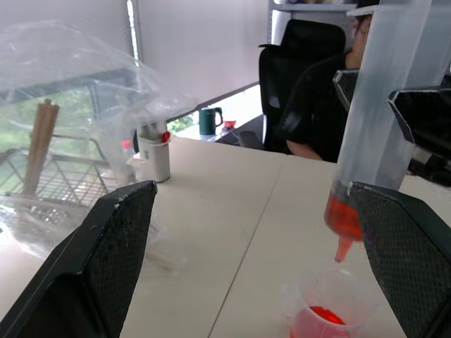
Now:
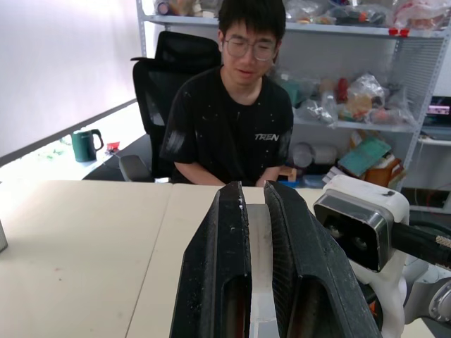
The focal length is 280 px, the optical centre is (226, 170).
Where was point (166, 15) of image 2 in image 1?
[295, 4]
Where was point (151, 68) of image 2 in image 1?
[276, 54]
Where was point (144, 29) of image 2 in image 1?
[271, 18]
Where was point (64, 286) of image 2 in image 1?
[207, 207]
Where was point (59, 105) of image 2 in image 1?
[196, 84]
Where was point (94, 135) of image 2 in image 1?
[216, 113]
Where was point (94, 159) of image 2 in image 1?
[214, 133]
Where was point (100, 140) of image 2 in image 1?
[220, 117]
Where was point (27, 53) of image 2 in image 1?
[181, 40]
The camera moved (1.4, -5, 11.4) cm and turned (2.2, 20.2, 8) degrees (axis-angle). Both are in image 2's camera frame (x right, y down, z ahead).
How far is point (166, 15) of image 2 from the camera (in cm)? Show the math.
In image 1: (295, 4)
Lens distortion: small
With the camera's turn undone = (295, 4) rotated by (-2.2, -20.2, -8) degrees = (172, 19)
Disparity in x = 172 - 166 = 6 px, too small to triangulate
Depth by eye ≈ 129.1 cm
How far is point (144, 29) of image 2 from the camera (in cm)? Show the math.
In image 1: (271, 18)
Lens distortion: small
With the camera's turn undone = (271, 18) rotated by (-2.2, -20.2, -8) degrees = (151, 31)
Disparity in x = 151 - 144 = 7 px, too small to triangulate
Depth by eye ≈ 135.4 cm
